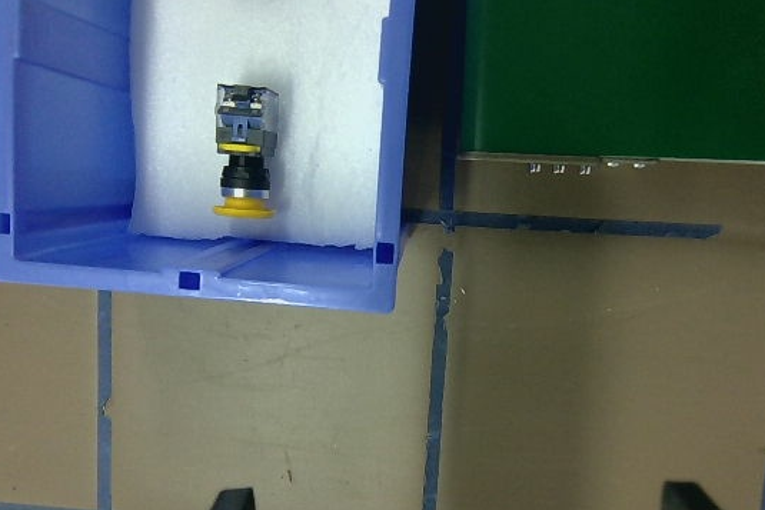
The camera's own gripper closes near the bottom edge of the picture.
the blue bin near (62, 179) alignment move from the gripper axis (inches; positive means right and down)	[-7.9, -3.2]
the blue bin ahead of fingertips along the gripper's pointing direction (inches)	8.3
